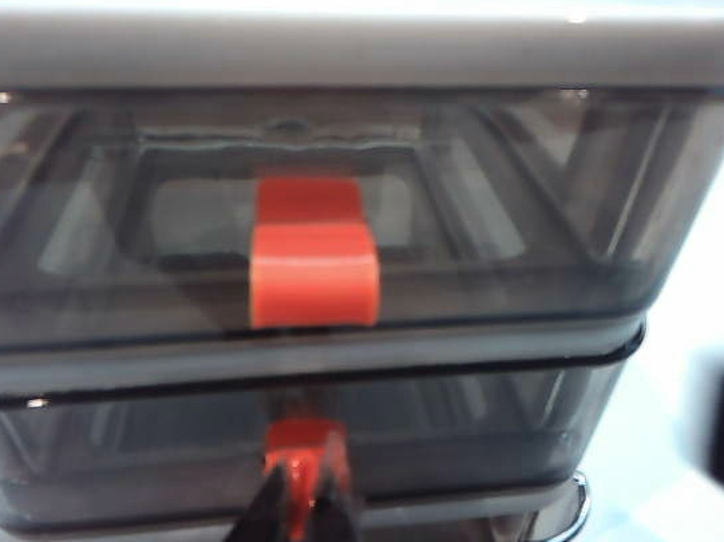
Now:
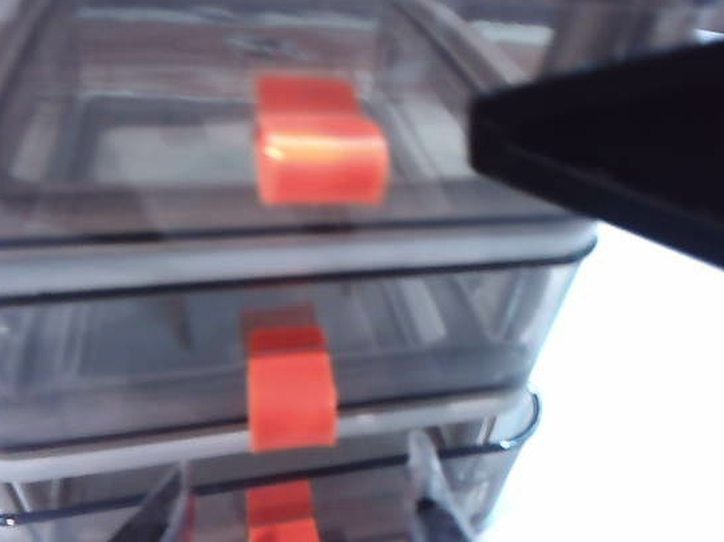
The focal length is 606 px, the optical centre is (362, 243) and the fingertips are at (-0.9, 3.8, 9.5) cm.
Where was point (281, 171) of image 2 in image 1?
[263, 293]
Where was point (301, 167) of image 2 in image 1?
[283, 289]
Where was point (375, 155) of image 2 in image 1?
[364, 274]
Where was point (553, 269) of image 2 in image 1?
[590, 368]
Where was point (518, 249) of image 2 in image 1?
[546, 347]
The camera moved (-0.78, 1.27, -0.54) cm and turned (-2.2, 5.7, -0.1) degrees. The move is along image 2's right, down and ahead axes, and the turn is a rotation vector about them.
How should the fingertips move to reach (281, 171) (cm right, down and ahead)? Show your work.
In image 1: (263, 293)
Lens distortion: small
Without the rotation = (263, 293) rotated by (2.2, -5.7, 0.1) degrees = (200, 270)
Disparity in y = 270 - 171 = 99 px
Pixels from centre = 270 - 243 = 27 px
Depth = (focal length * move down - pixels from centre * move ahead) / disparity = (606 * 1.27 - 27 * (-0.54)) / 99 = (769.62 - (-14.58)) / 99 = 784.2 / 99 = 7.9 cm
Right of the camera = (x - centre x) * depth / focal length = (281 - 362) * 7.9 / 606 = -1.1 cm
Down from the camera = (y - centre y) * depth / focal length = (171 - 243) * 7.9 / 606 = -0.9 cm
From the fingertips = (right, down, depth) - fingertips = (-1.1, -0.9, 7.9) - (-0.9, 3.8, 9.5) = (-0.2, -4.7, -1.6) cm
If I closed now, would that point be between the fingertips? no
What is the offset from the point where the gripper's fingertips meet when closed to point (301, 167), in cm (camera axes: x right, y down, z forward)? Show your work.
In image 1: (283, 289)
Lens distortion: small
Without the rotation = (283, 289) rotated by (2.2, -5.7, 0.1) degrees = (221, 266)
Disparity in y = 266 - 167 = 99 px
Pixels from centre = 266 - 243 = 23 px
Depth = (focal length * move down - pixels from centre * move ahead) / disparity = (606 * 1.27 - 23 * (-0.54)) / 99 = (769.62 - (-12.42)) / 99 = 782.04 / 99 = 7.9 cm
Right of the camera = (x - centre x) * depth / focal length = (301 - 362) * 7.9 / 606 = -0.8 cm
Down from the camera = (y - centre y) * depth / focal length = (167 - 243) * 7.9 / 606 = -1.0 cm
From the fingertips = (right, down, depth) - fingertips = (-0.8, -1.0, 7.9) - (-0.9, 3.8, 9.5) = (0.1, -4.8, -1.6) cm
If I closed now, would that point be between the fingertips? no
